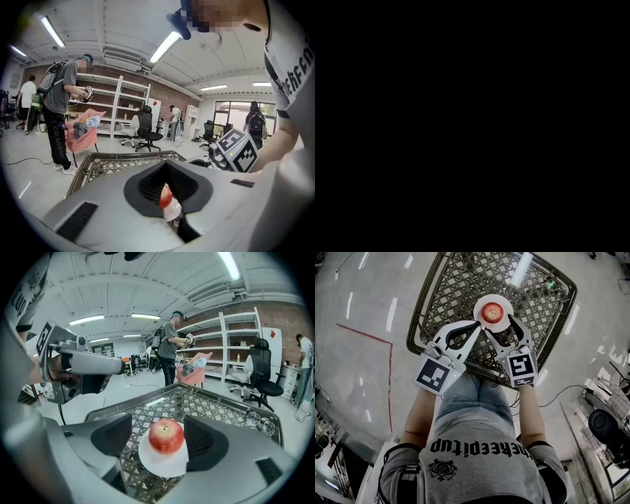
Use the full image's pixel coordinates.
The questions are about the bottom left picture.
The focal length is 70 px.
range to the spot at pixel (136, 358):
14.3 ft.
the spot at pixel (125, 339) depth estimate:
14.1 ft.
deeper of the spot at pixel (127, 338) and the spot at pixel (154, 324):
The spot at pixel (127, 338).
the spot at pixel (202, 322) depth (from camera):
5.4 ft.
est. distance the spot at pixel (136, 358) to the spot at pixel (188, 356):
10.0 ft.
